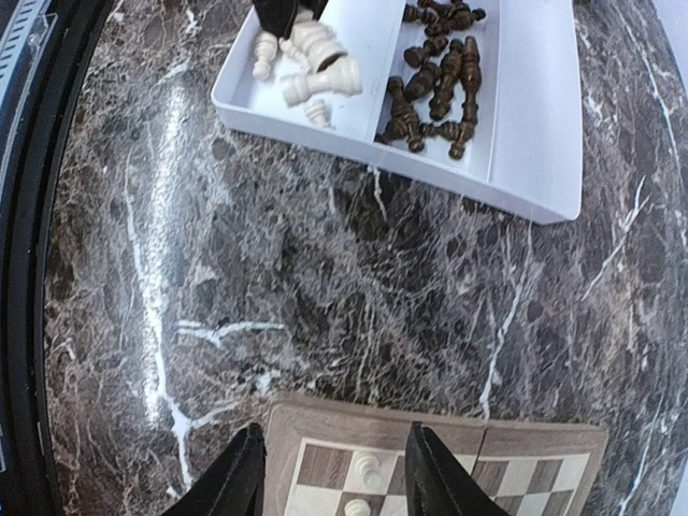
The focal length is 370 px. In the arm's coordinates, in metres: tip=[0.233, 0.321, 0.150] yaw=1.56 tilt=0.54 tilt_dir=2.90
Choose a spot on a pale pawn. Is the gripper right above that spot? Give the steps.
Pale pawn: pixel (340, 77)
Going straight down, the gripper lands at: (306, 357)
Offset right in the picture ≈ 0.007 m
Offset up in the picture ≈ 0.124 m
Picture right, in the arm's axes = (cos(yaw), sin(yaw)) = (cos(1.56), sin(1.56)) = (0.011, 1.000)
Picture up, in the arm's axes = (-sin(yaw), cos(yaw)) = (-1.000, 0.011)
Move = offset right × picture right + offset up × picture up = 0.007 × (0.011, 1.000) + 0.124 × (-1.000, 0.011) = (-0.124, 0.008) m
Target = tip + move = (0.233, 0.321) + (-0.124, 0.008) = (0.109, 0.329) m
Distance to move = √((-0.124)² + 0.008²) = 0.124 m
Lined up (within 0.02 m)? 0.124 ≥ 0.02, so no
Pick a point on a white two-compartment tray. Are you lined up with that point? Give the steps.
White two-compartment tray: pixel (521, 163)
Going straight down, the gripper lands at: (306, 357)
Offset right in the picture ≈ 0.170 m
Offset up in the picture ≈ 0.140 m
Picture right, in the arm's axes = (cos(yaw), sin(yaw)) = (cos(1.56), sin(1.56)) = (0.011, 1.000)
Picture up, in the arm's axes = (-sin(yaw), cos(yaw)) = (-1.000, 0.011)
Move = offset right × picture right + offset up × picture up = 0.170 × (0.011, 1.000) + 0.140 × (-1.000, 0.011) = (-0.138, 0.172) m
Target = tip + move = (0.233, 0.321) + (-0.138, 0.172) = (0.095, 0.493) m
Distance to move = √((-0.138)² + 0.172²) = 0.221 m
Lined up (within 0.02 m)? 0.221 ≥ 0.02, so no
